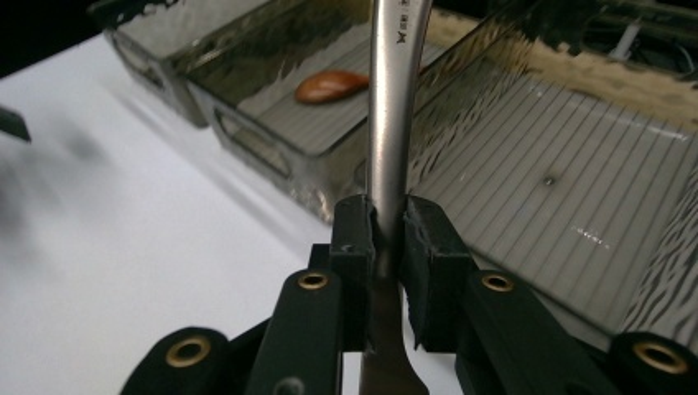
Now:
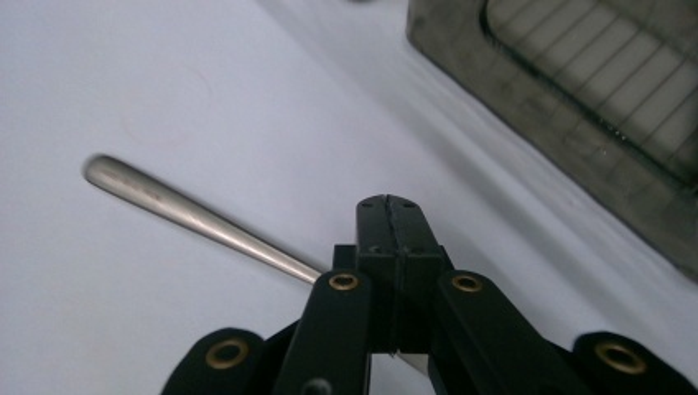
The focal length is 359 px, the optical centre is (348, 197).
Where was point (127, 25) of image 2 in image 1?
[191, 256]
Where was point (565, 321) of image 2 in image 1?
out of view
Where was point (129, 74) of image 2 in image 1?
[193, 289]
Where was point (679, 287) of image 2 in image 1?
out of view
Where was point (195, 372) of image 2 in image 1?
on the gripper
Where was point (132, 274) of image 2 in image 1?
out of view
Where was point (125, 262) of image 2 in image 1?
out of view
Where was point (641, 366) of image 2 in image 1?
on the gripper
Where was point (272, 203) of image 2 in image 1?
hidden
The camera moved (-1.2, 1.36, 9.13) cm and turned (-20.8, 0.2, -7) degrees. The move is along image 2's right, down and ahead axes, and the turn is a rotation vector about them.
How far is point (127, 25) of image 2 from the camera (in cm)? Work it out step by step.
Same point in image 1: (191, 256)
Lens distortion: small
Without the rotation = (191, 256) rotated by (20.8, -0.2, 7) degrees = (189, 104)
Disparity in y = 104 - 25 = 79 px
Pixels from centre = 104 - 197 = -93 px
Depth = (focal length × move down - pixels from centre × move ahead) / disparity = (359 × 1.36 - (-93) × 9.13) / 79 = (488.24 - (-849.09)) / 79 = 1337.33 / 79 = 16.9 cm
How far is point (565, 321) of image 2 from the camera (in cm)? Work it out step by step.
Same point in image 1: out of view, so can't triangulate
Depth by eye ≈ 11.5 cm
